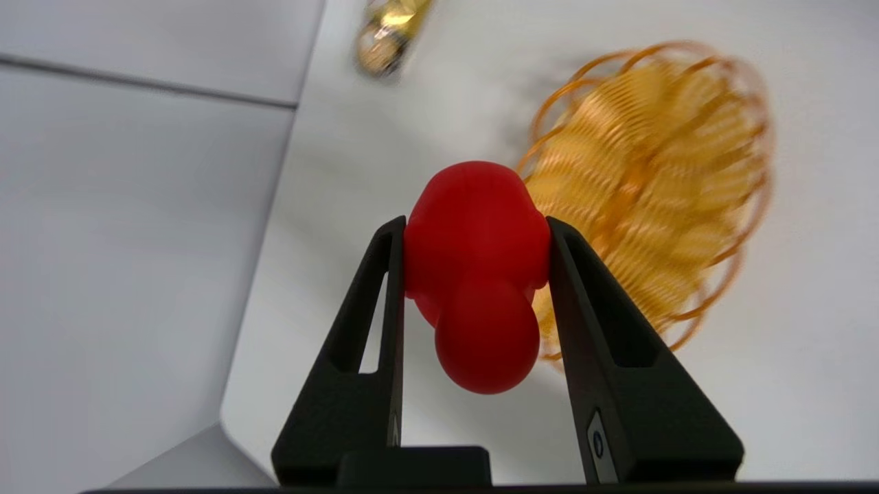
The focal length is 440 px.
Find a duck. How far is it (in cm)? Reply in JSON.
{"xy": [478, 274], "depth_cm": 10.1}
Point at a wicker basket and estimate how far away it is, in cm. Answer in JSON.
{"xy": [659, 199], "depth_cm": 25.3}
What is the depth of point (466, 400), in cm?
35.8
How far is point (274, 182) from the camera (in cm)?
41.2
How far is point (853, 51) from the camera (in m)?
0.221
